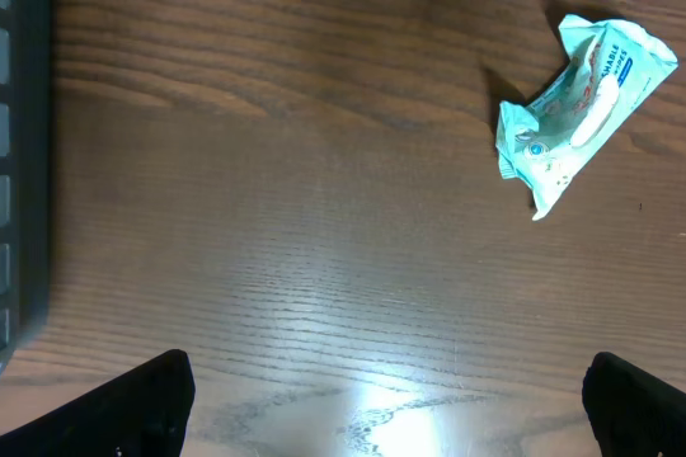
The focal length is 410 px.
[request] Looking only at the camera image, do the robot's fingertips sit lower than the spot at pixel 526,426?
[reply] No.
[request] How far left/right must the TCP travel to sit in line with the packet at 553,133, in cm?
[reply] 9.8 cm right.
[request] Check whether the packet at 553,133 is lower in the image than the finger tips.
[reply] No.
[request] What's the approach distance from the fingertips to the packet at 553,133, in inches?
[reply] The packet at 553,133 is 6.6 in ahead.
